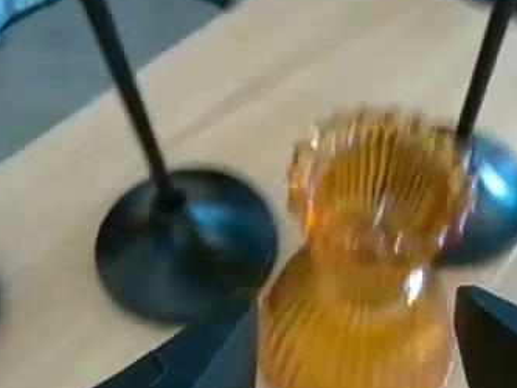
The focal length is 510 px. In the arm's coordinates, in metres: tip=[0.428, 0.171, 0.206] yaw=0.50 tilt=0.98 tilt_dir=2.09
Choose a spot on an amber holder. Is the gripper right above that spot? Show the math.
Amber holder: at (360, 301)
Where the gripper would land: (360, 379)
Offset right in the picture ≈ 0.000 m
Offset up in the picture ≈ 0.013 m
Picture right, in the arm's axes = (cos(yaw), sin(yaw)) = (cos(0.50), sin(0.50)) = (0.878, 0.479)
Picture up, in the arm's axes = (-sin(yaw), cos(yaw)) = (-0.479, 0.878)
Move = offset right × picture right + offset up × picture up = 0.000 × (0.878, 0.479) + 0.013 × (-0.479, 0.878) = (-0.006, 0.011) m
Goal = tip + move = (0.428, 0.171) + (-0.006, 0.011) = (0.422, 0.182) m
Distance to move = √((-0.006)² + 0.011²) = 0.013 m
Lined up (within 0.02 m)? 0.013 < 0.02, so yes
